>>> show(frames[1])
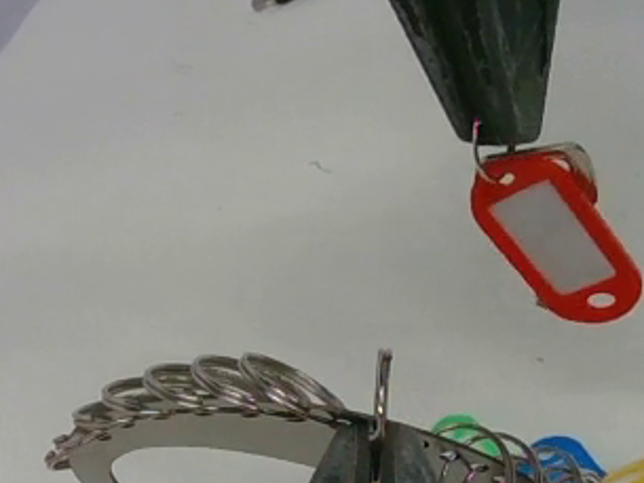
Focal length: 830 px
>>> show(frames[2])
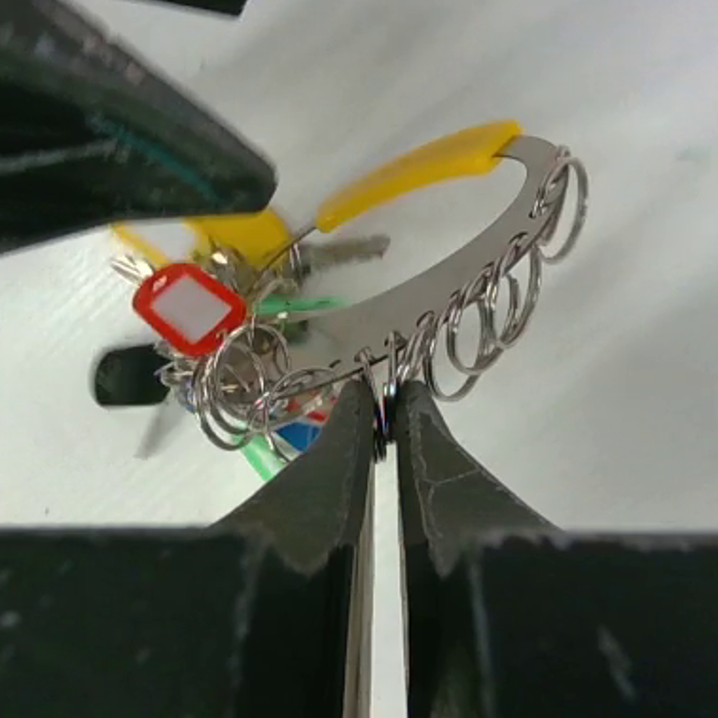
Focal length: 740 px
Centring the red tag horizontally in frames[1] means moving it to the left.
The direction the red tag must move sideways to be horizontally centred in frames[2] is right.
